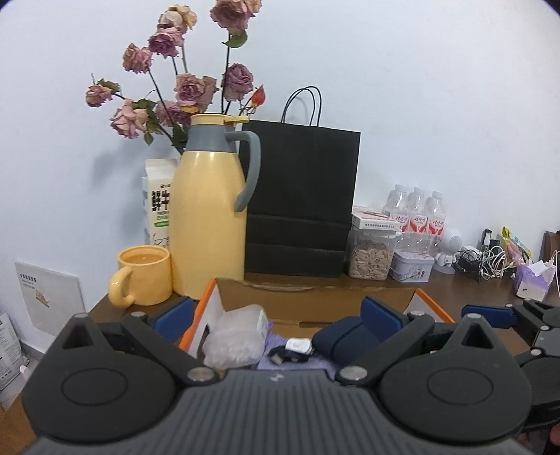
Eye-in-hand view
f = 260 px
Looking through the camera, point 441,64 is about 55.0cm away.
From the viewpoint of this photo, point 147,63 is 40.0cm away.
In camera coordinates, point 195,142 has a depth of 39.0cm.
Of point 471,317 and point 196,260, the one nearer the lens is point 471,317.
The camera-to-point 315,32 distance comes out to 53.4cm.
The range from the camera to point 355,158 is 51.3cm.
